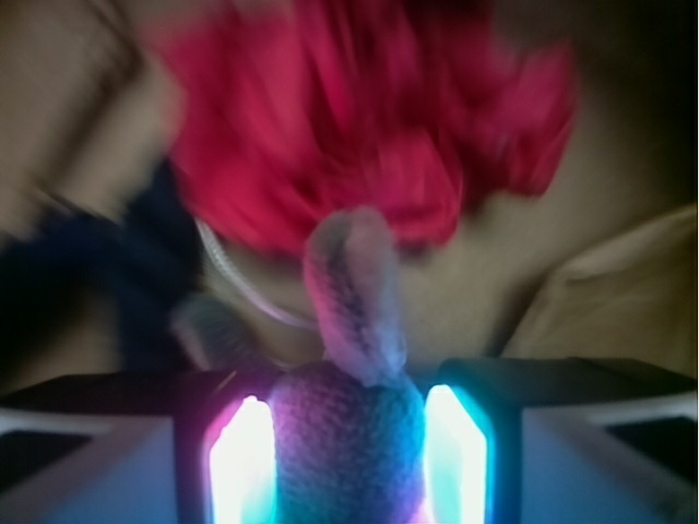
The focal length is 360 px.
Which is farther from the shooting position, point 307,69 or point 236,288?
point 236,288

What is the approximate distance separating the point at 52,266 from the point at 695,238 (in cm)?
14.8

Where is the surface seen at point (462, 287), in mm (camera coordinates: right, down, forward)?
(30, 5, 81)

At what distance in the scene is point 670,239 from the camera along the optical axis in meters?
0.08

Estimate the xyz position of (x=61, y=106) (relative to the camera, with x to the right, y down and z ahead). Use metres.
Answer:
(-0.056, -0.034, 0.070)

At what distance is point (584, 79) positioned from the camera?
7.4cm

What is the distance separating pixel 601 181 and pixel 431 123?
5.2 cm

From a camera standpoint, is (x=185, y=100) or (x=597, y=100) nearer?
(x=185, y=100)

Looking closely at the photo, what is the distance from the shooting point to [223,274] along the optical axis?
0.254ft

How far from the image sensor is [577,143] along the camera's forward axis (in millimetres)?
77

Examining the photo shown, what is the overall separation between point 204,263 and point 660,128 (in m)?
0.11

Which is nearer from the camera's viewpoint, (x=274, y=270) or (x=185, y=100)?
(x=185, y=100)

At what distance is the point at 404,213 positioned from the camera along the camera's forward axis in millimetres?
60

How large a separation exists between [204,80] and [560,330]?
88 mm

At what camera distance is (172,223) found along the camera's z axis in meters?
0.07

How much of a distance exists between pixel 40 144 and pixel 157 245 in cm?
3.3

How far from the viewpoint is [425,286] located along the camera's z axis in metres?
0.08

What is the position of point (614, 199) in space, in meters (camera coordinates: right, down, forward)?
(0.065, -0.016, 0.079)

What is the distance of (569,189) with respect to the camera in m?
0.08

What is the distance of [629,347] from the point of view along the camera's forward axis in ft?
0.27
